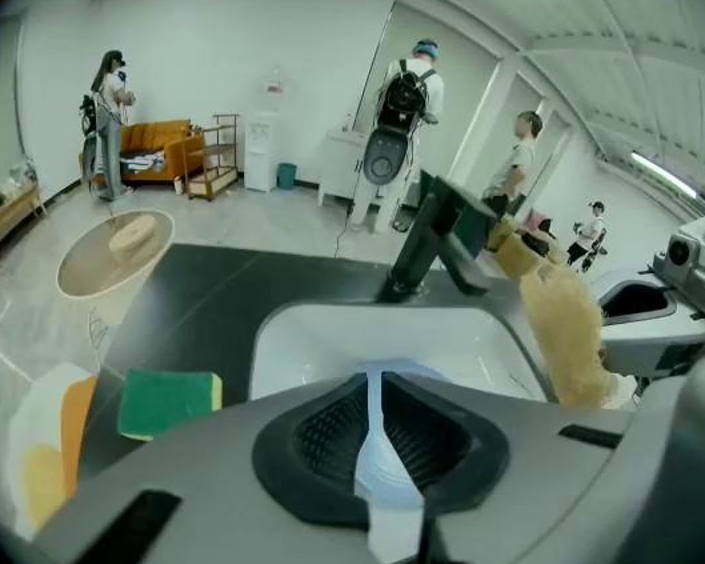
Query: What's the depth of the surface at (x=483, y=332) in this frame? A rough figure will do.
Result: Looks like 0.4m.
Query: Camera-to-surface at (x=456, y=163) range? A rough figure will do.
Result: 2.4m, roughly.
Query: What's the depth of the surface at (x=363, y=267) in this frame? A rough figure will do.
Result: It's about 0.3m away.
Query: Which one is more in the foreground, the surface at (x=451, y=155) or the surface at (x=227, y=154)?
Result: That would be the surface at (x=227, y=154).
